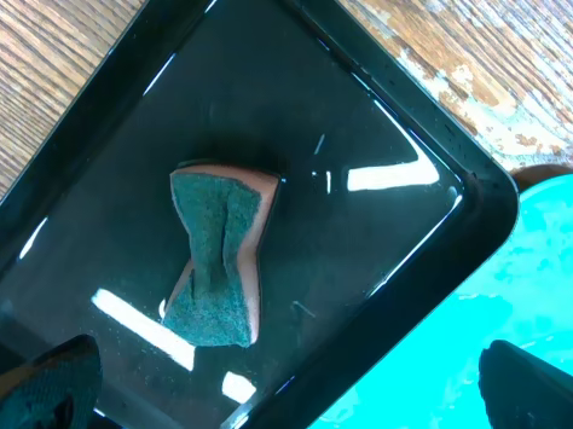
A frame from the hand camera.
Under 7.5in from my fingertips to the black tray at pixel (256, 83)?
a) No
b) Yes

b) Yes

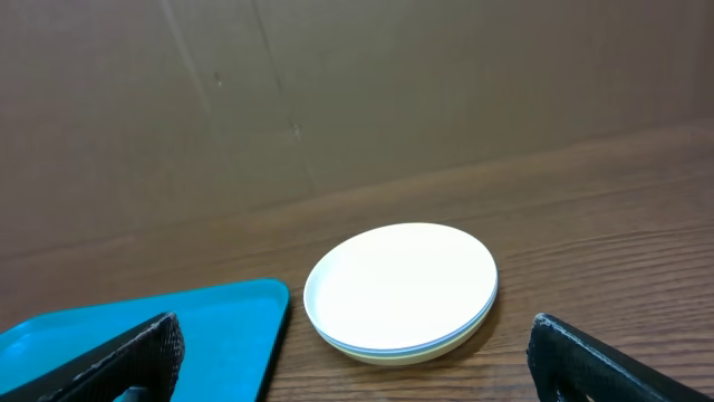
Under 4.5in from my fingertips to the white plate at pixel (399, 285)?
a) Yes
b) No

b) No

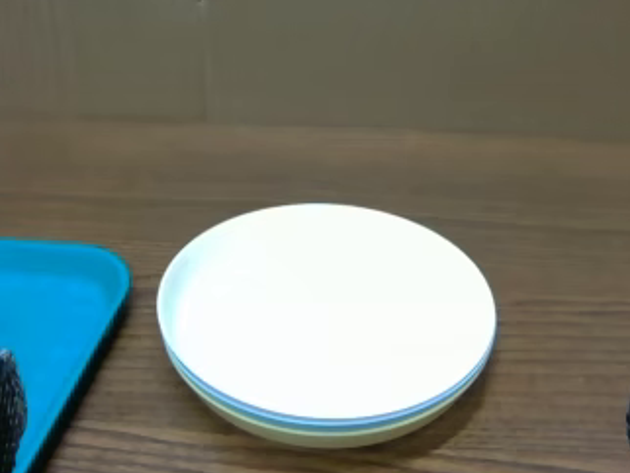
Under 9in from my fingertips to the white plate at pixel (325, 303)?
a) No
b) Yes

a) No

